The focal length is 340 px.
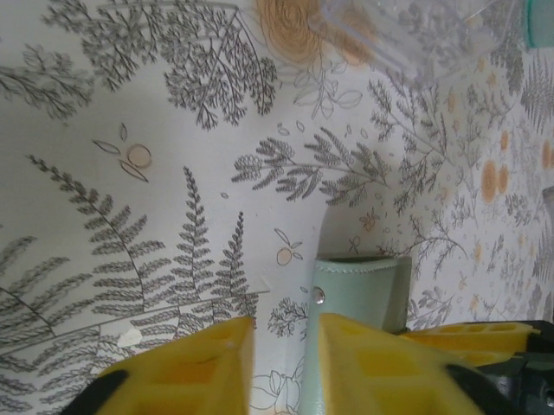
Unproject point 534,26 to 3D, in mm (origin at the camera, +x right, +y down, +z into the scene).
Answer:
(266, -190, 349)

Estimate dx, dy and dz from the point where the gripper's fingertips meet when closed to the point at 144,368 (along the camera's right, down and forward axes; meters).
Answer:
(-0.028, -0.003, -0.028)

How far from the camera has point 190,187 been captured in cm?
11.8

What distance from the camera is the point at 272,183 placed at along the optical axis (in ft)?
0.47

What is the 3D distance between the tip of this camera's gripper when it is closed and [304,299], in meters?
0.07

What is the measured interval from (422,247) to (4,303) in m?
0.23

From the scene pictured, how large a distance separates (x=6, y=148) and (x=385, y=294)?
6.15 inches

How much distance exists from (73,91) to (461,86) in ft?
0.88

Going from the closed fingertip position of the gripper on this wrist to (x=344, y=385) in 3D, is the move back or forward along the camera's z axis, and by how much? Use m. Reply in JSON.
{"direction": "back", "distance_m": 0.032}

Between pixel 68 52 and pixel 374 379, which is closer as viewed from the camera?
pixel 374 379

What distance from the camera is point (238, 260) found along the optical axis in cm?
13.3

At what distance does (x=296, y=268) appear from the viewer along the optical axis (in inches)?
6.07

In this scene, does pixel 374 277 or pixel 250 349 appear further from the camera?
pixel 374 277

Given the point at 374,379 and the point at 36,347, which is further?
the point at 36,347

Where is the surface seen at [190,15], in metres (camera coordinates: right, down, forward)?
(-0.031, -0.065, 0.113)

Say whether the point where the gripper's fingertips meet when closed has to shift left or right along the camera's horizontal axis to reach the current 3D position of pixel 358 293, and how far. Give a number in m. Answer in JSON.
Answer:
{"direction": "right", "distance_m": 0.034}

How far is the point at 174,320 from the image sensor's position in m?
0.12

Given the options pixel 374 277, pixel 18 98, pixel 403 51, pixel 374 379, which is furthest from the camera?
pixel 403 51

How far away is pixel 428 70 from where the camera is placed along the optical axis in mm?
218

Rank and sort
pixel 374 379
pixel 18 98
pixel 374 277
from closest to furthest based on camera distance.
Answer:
pixel 374 379 → pixel 18 98 → pixel 374 277

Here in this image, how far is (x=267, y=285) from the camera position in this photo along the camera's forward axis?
143 mm

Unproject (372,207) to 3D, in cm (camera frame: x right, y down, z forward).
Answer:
(5.2, -0.1, 19.0)

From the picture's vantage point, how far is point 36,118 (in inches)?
3.46

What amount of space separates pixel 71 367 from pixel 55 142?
6.5cm

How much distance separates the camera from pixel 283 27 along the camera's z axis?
0.14 meters

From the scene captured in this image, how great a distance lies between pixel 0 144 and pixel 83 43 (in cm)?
3.5

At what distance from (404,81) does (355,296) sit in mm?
134
